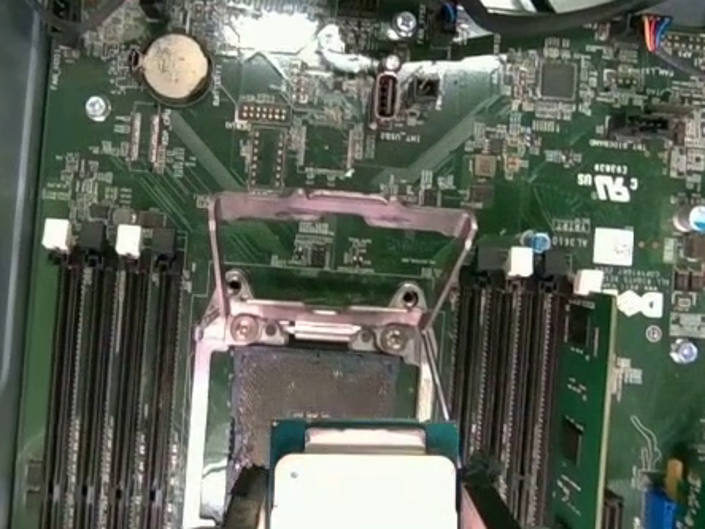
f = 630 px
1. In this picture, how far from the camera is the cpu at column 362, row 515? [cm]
14.9 centimeters
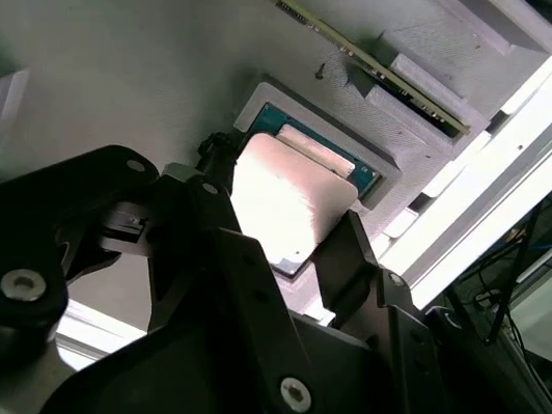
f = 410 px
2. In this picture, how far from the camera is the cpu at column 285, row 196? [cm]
14.2 centimeters
